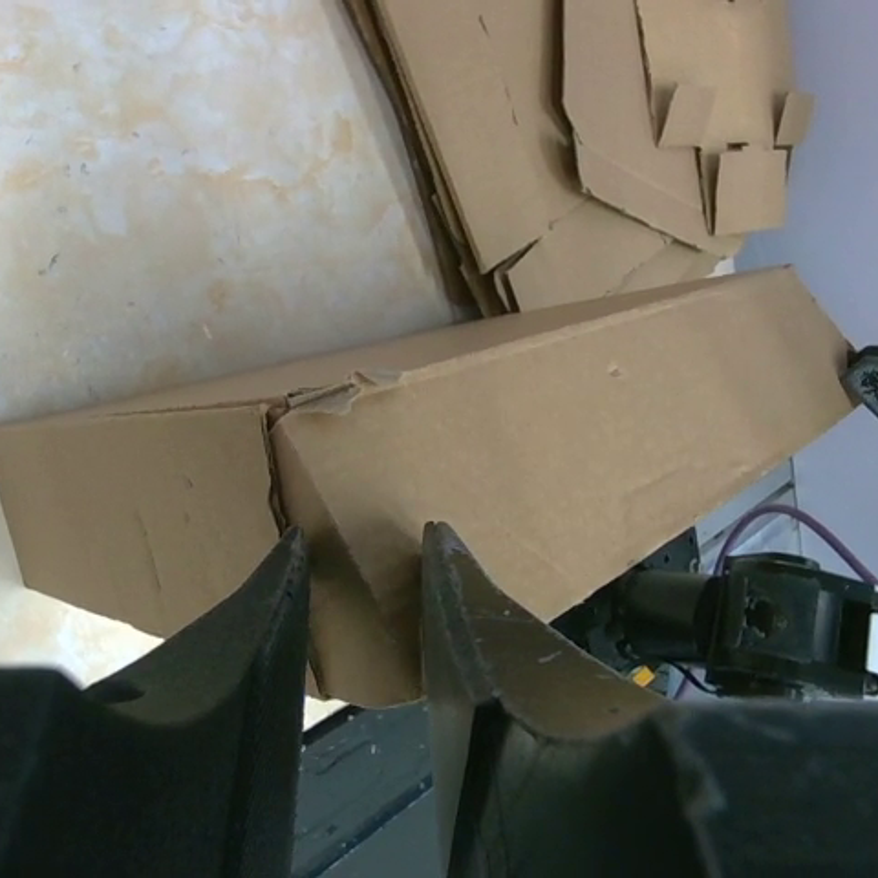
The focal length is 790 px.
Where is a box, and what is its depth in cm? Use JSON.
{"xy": [558, 428], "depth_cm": 19.4}
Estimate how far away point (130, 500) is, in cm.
20.5
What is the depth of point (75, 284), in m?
0.305
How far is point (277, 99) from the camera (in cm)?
36.7
